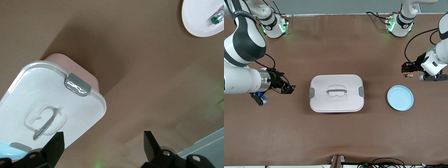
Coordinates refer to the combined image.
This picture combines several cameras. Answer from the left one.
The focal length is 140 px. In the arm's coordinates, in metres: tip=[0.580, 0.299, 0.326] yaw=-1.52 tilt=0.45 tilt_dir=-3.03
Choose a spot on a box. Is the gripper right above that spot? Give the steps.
Box: at (45, 101)
Going straight down, the gripper lands at: (104, 48)
Error right in the image ≈ -0.158 m
Error up in the image ≈ -0.085 m
Image right, in the arm's axes = (cos(yaw), sin(yaw)) = (cos(-1.52), sin(-1.52)) = (0.051, -0.999)
Image up, in the arm's axes = (-sin(yaw), cos(yaw)) = (0.999, 0.051)
Move = error right × image right + error up × image up = -0.158 × (0.051, -0.999) + (-0.085) × (0.999, 0.051) = (-0.093, 0.154) m
Goal = tip + move = (0.580, 0.299) + (-0.093, 0.154) = (0.487, 0.453) m
Length of the move = √((-0.093)² + 0.154²) = 0.180 m
Lined up (within 0.02 m)? 0.180 ≥ 0.02, so no
